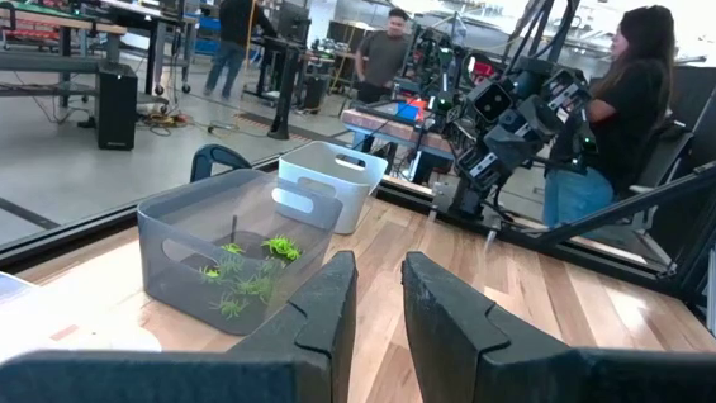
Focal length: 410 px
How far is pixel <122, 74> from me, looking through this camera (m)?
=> Depth: 3.061 m.
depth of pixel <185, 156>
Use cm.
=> It's about 343.0 cm away.
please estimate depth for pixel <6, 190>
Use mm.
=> I'd say 2214 mm.
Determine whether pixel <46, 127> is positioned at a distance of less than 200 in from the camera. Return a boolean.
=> true
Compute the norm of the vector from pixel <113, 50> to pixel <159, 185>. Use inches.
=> Best guess: 60.0 in.
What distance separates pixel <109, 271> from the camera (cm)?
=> About 38.7 cm.
